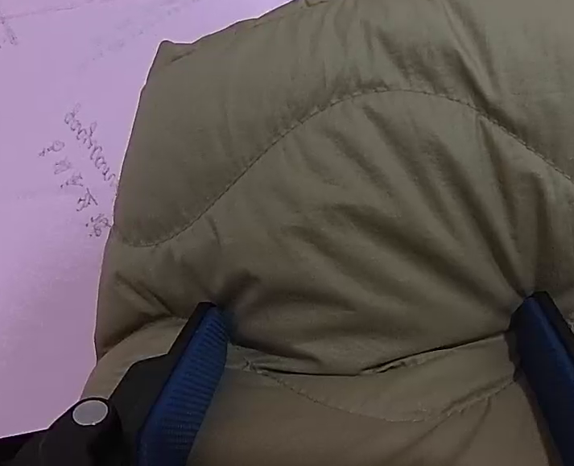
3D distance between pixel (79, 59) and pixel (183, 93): 21.3 centimetres.
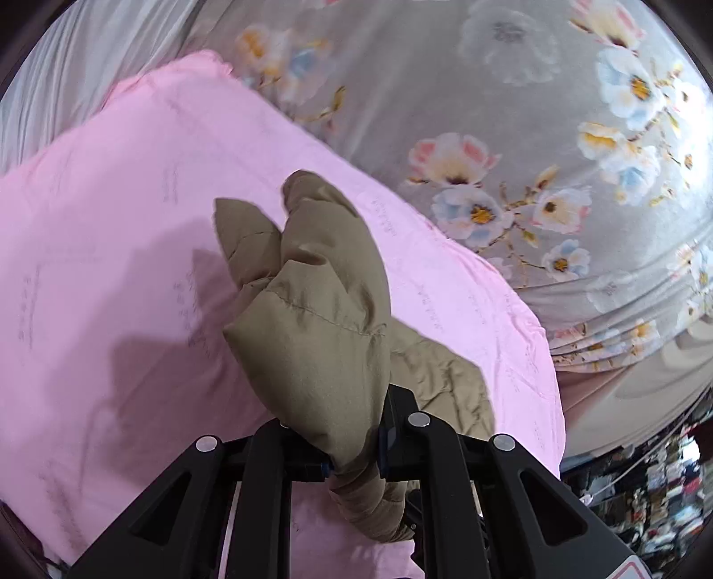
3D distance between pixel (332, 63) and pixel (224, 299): 55.0 centimetres.
